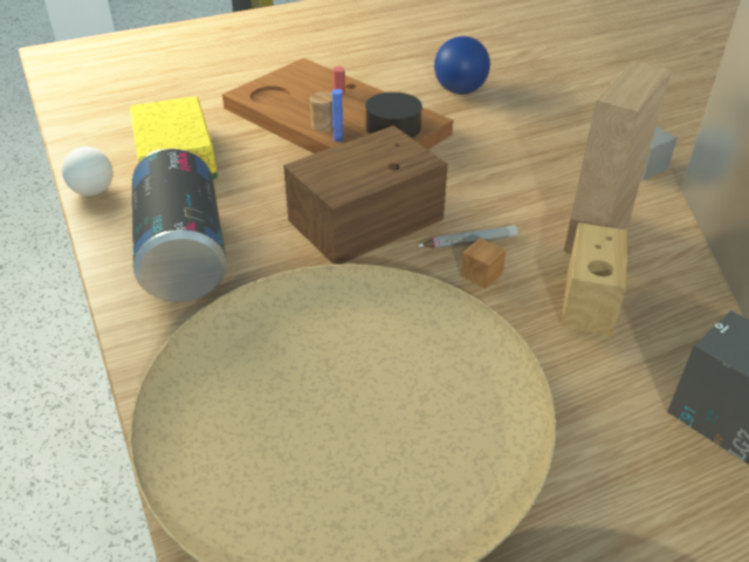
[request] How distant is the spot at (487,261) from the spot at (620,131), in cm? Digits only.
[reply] 13.2
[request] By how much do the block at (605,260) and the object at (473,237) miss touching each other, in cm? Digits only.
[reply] 5.3
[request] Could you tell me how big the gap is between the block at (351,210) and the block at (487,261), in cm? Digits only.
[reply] 6.0
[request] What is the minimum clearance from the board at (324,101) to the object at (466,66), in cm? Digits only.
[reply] 5.1
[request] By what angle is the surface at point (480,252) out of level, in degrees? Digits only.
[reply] 1
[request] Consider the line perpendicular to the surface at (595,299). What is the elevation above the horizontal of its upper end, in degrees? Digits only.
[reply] 0
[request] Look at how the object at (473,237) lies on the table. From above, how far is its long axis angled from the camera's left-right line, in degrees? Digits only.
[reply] 14
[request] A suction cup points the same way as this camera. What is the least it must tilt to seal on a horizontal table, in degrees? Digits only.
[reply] 49
